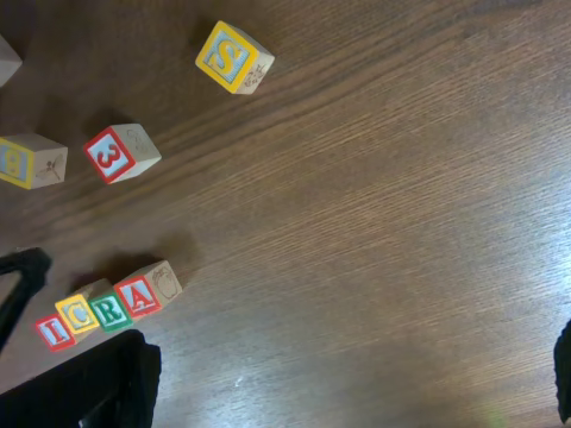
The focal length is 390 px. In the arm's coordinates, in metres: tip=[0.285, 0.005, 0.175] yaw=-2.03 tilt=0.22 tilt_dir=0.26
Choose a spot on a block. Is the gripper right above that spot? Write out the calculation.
Block: at (233, 60)
Spot straight below the gripper: (376, 195)
Gap right in the image ≈ -0.085 m
Gap up in the image ≈ 0.086 m
Image right, in the arm's axes = (cos(yaw), sin(yaw)) = (cos(-2.03), sin(-2.03)) = (-0.443, -0.896)
Image up, in the arm's axes = (-sin(yaw), cos(yaw)) = (0.896, -0.443)
Move = gap right × image right + gap up × image up = -0.085 × (-0.443, -0.896) + 0.086 × (0.896, -0.443) = (0.115, 0.038) m
New position = tip + move = (0.285, 0.005) + (0.115, 0.038) = (0.400, 0.043) m
Length of the move = √(0.115² + 0.038²) = 0.121 m
Lined up (within 0.02 m)? 0.121 ≥ 0.02, so no
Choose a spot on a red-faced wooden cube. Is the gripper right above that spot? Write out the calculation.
Red-faced wooden cube: at (52, 332)
Spot straight below the gripper: (376, 195)
Gap right in the image ≈ -0.259 m
Gap up in the image ≈ -0.119 m
Image right, in the arm's axes = (cos(yaw), sin(yaw)) = (cos(-2.03), sin(-2.03)) = (-0.443, -0.896)
Image up, in the arm's axes = (-sin(yaw), cos(yaw)) = (0.896, -0.443)
Move = gap right × image right + gap up × image up = -0.259 × (-0.443, -0.896) + (-0.119) × (0.896, -0.443) = (0.008, 0.285) m
New position = tip + move = (0.285, 0.005) + (0.008, 0.285) = (0.293, 0.290) m
Length of the move = √(0.008² + 0.285²) = 0.285 m
Lined up (within 0.02 m)? 0.285 ≥ 0.02, so no
